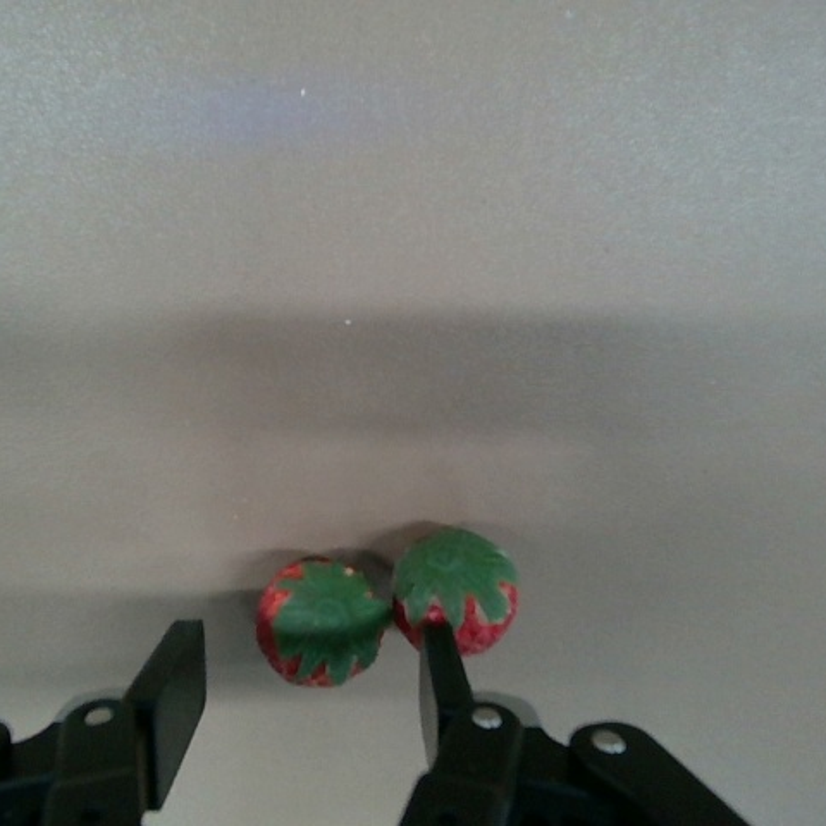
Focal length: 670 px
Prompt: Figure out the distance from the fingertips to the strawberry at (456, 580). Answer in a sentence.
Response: It measures 0.040m.

